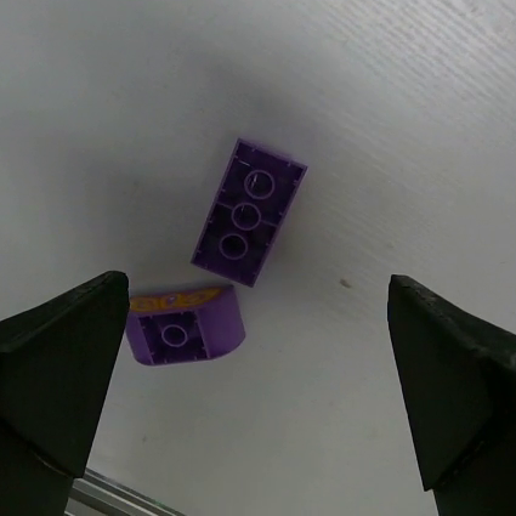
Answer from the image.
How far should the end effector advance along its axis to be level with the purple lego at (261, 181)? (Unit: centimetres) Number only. 6.4
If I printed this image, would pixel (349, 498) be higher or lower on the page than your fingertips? lower
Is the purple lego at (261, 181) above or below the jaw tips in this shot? above
